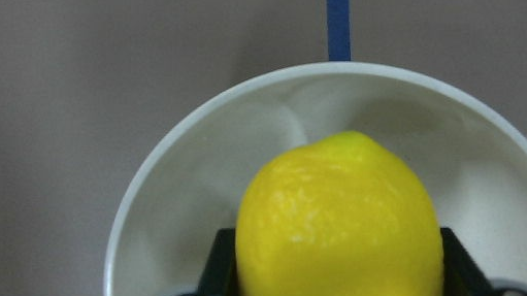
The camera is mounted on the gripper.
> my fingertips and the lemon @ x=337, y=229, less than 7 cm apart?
Yes
